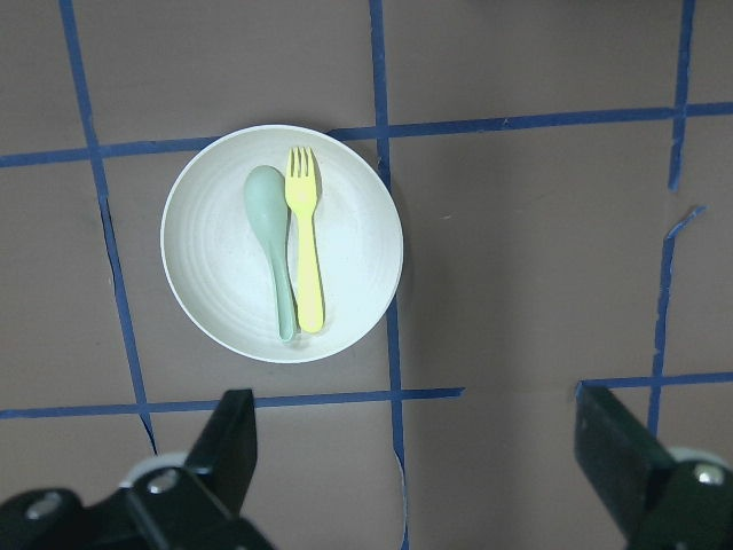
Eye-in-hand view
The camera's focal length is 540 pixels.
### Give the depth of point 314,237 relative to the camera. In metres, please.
0.455

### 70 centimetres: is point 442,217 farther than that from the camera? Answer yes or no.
no

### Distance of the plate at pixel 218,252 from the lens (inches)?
18.1

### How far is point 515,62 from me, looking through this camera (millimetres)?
419

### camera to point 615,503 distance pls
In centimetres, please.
12.1

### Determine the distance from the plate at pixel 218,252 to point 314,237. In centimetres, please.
8.4

